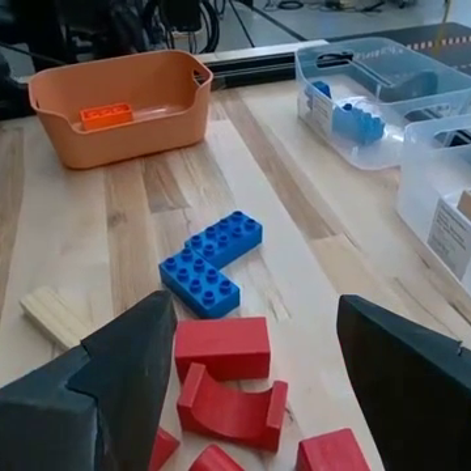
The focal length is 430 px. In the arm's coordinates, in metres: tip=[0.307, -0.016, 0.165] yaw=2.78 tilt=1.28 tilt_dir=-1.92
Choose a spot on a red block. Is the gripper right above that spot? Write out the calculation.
Red block: pixel (230, 414)
Spot straight below the gripper: below the image
Error right in the image: about -0.015 m
Error up in the image: about 0.065 m
Image right, in the arm's axes = (cos(yaw), sin(yaw)) = (cos(2.78), sin(2.78)) = (-0.935, 0.354)
Image up, in the arm's axes = (-sin(yaw), cos(yaw)) = (-0.354, -0.935)
Move = error right * image right + error up * image up = -0.015 * (-0.935, 0.354) + 0.065 * (-0.354, -0.935) = (-0.009, -0.066) m
Goal = tip + move = (0.307, -0.016) + (-0.009, -0.066) = (0.298, -0.082) m
Length of the move = sqrt((-0.009)^2 + (-0.066)^2) = 0.067 m
Lined up (within 0.02 m)? 0.067 >= 0.02, so no
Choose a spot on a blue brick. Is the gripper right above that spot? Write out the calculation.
Blue brick: pixel (228, 240)
Spot straight below the gripper: below the image
Error right in the image: about -0.014 m
Error up in the image: about 0.216 m
Image right, in the arm's axes = (cos(yaw), sin(yaw)) = (cos(2.78), sin(2.78)) = (-0.935, 0.354)
Image up, in the arm's axes = (-sin(yaw), cos(yaw)) = (-0.354, -0.935)
Move = error right * image right + error up * image up = -0.014 * (-0.935, 0.354) + 0.216 * (-0.354, -0.935) = (-0.063, -0.207) m
Goal = tip + move = (0.307, -0.016) + (-0.063, -0.207) = (0.244, -0.223) m
Length of the move = sqrt((-0.063)^2 + (-0.207)^2) = 0.216 m
Lined up (within 0.02 m)? 0.216 >= 0.02, so no
